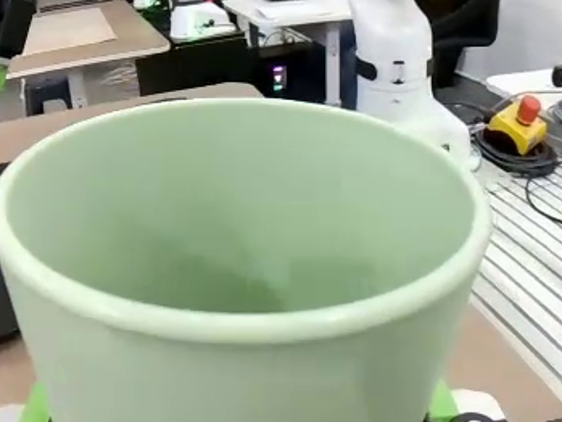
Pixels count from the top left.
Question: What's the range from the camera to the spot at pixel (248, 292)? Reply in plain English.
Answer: Depth: 5.6 inches.

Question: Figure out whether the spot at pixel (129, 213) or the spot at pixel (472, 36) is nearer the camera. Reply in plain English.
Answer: The spot at pixel (129, 213) is closer.

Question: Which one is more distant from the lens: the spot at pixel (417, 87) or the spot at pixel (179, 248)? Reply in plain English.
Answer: Farther: the spot at pixel (417, 87)

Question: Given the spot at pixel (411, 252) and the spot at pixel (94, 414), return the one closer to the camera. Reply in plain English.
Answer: The spot at pixel (94, 414) sits closer.

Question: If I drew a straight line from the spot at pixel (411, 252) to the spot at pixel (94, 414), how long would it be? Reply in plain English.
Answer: They're about 2.7 inches apart.

